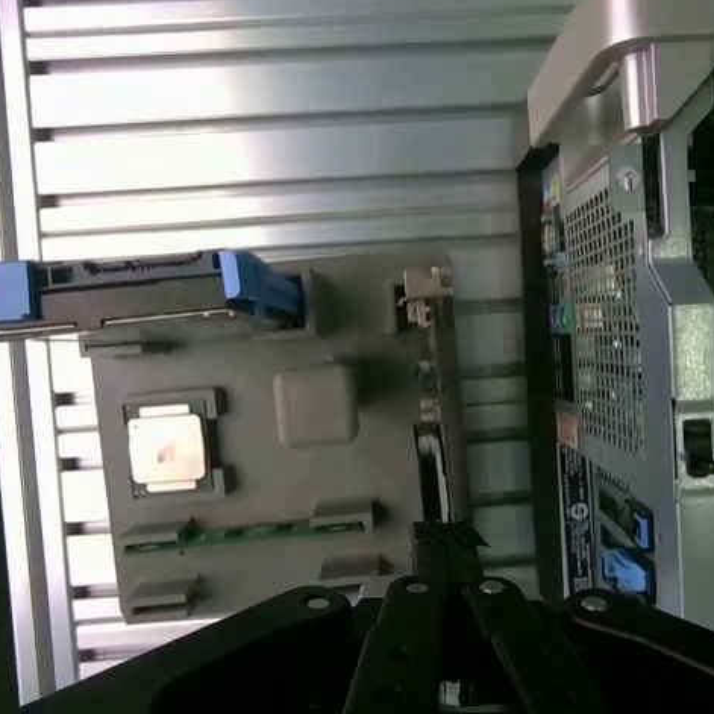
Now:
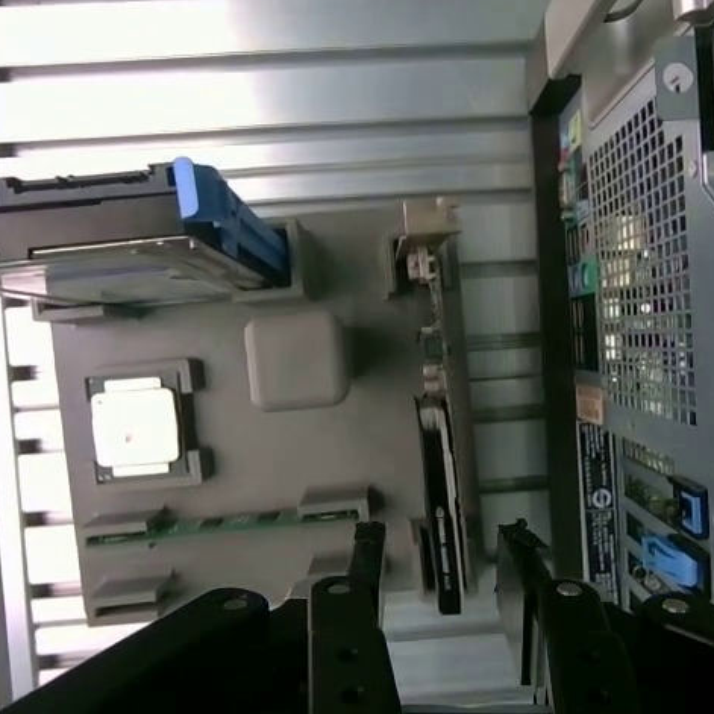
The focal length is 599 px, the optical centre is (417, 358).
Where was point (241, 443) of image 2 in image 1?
[260, 462]
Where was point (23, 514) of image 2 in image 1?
[65, 524]
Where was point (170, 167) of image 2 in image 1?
[216, 254]
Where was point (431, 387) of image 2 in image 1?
[427, 418]
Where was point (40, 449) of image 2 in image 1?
[80, 466]
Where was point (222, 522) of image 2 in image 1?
[243, 532]
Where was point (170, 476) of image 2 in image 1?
[197, 492]
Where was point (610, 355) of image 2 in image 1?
[582, 390]
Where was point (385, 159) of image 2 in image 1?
[388, 209]
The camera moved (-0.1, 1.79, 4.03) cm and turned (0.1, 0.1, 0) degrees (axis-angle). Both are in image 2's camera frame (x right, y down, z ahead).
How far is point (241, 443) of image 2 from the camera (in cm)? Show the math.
Same point in image 1: (260, 462)
Lens distortion: small
Without the rotation = (260, 462) rotated by (-0.1, -0.1, 0) degrees = (259, 463)
Parallax in y = 463 − 443 = 20 px
Pixels from centre = 463 − 358 = 105 px
Depth = (focal length × move down − pixels from centre × move ahead) / parallax = (599 × 1.79 − 105 × 4.03) / 20 = (1072.21 − 423.15) / 20 = 649.06 / 20 = 32.5 cm
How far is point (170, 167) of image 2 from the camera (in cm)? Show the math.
Same point in image 1: (216, 254)
Lens distortion: small
Without the rotation = (216, 254) rotated by (-0.1, -0.1, 0) degrees = (215, 255)
Parallax in y = 255 − 167 = 88 px
Pixels from centre = 255 − 358 = -103 px
Depth = (focal length × move down − pixels from centre × move ahead) / parallax = (599 × 1.79 − (-103) × 4.03) / 88 = (1072.21 − (-415.09)) / 88 = 1487.3 / 88 = 16.9 cm
